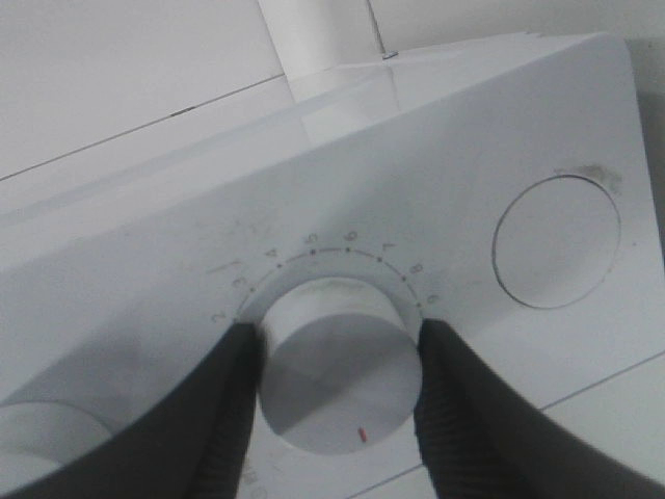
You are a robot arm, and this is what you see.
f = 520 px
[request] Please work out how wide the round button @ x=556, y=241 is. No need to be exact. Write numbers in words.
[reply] Four centimetres
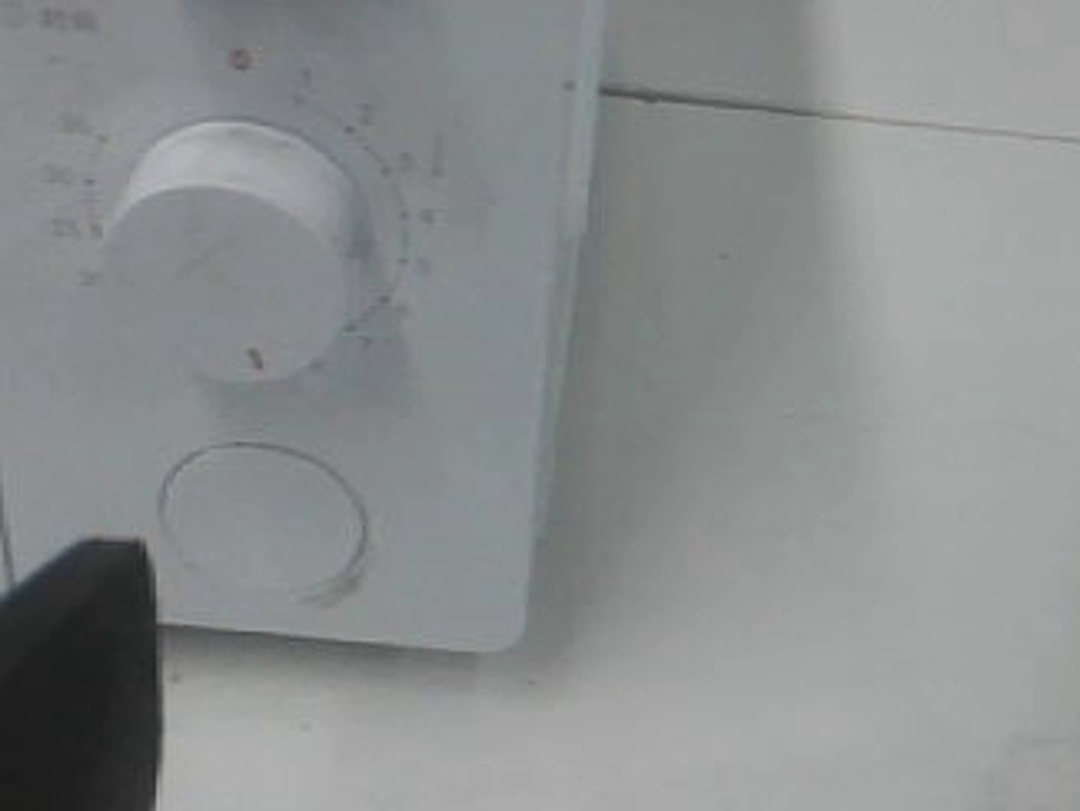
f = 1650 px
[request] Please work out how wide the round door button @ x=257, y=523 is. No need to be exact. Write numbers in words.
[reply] Four centimetres
